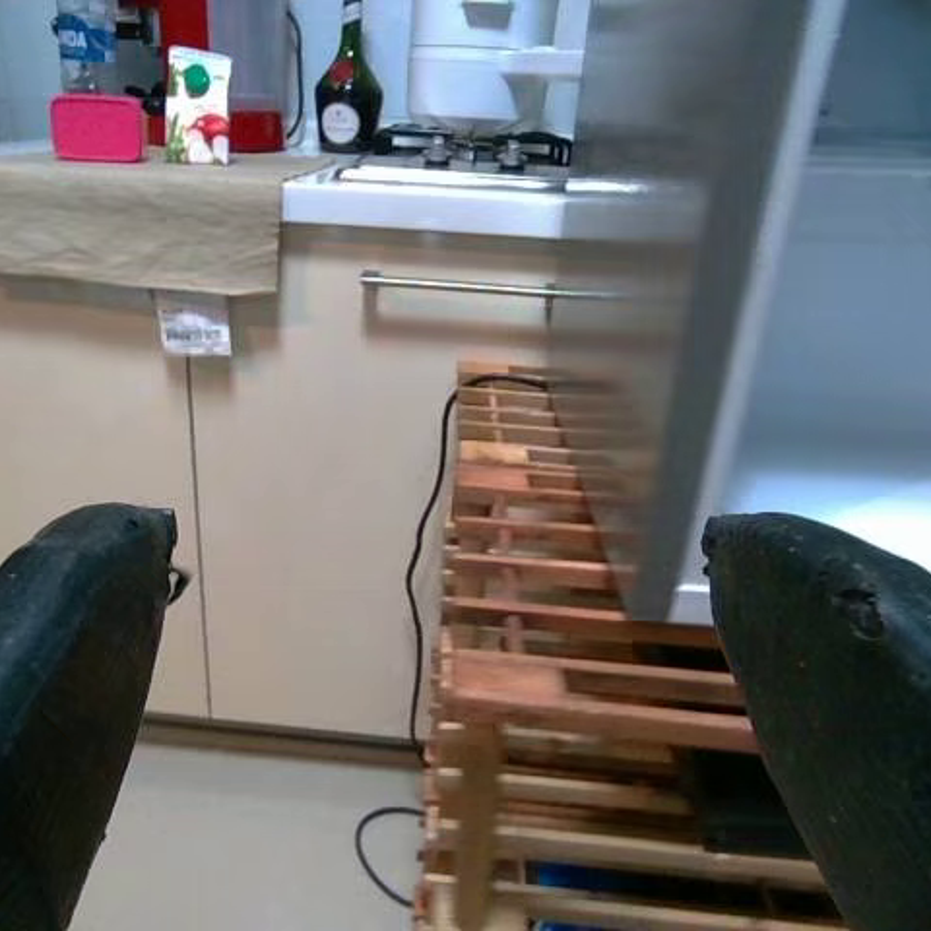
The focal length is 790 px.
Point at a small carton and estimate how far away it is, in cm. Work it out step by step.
Location: (196, 107)
Endpoints: (167, 105), (228, 106)
Span in pixels = √((228 - 167)² + (106 - 105)²) = 61 px
True span ≈ 6.5 cm
Distance from the camera = focal length × true span / span in pixels = 790 × 6.5 / 61 = 84.2 cm
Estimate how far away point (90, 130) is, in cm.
82.2
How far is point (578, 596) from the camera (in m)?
0.454
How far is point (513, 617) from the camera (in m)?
0.414
